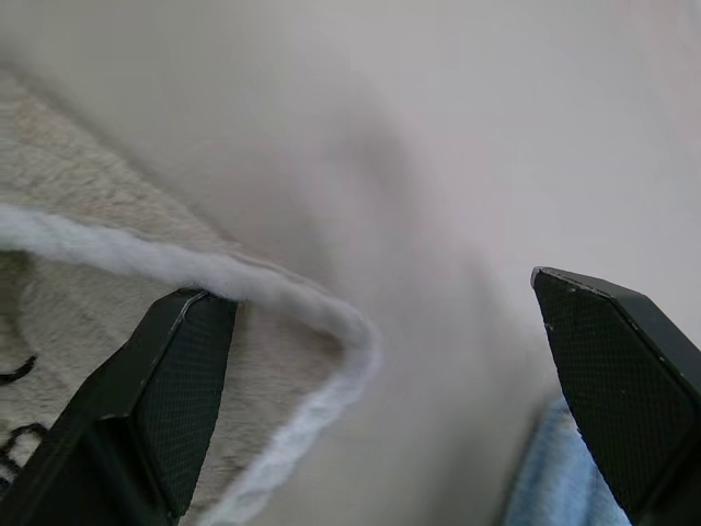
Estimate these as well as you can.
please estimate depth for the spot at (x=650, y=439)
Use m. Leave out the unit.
0.062
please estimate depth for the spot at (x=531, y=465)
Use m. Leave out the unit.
0.134
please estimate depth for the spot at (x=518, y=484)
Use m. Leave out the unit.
0.134
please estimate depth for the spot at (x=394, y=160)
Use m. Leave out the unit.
0.141
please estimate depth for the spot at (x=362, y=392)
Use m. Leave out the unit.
0.117
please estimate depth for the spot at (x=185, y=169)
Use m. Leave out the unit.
0.104
